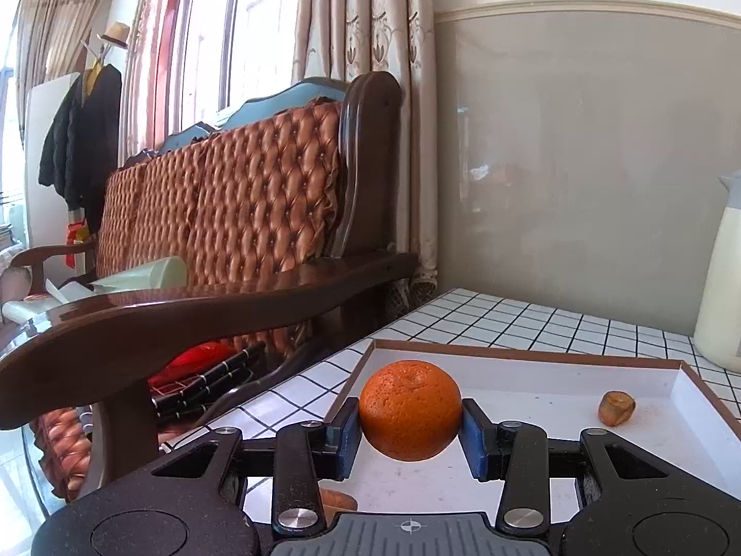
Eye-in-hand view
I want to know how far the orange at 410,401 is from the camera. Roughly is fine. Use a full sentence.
The orange at 410,401 is at a depth of 13 centimetres.
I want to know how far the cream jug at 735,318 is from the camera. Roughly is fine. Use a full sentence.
The cream jug at 735,318 is at a depth of 36 centimetres.
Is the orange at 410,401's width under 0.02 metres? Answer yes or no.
no
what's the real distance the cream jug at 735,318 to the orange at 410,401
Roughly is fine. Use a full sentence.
The orange at 410,401 lies at a distance from the cream jug at 735,318 of about 48 centimetres.
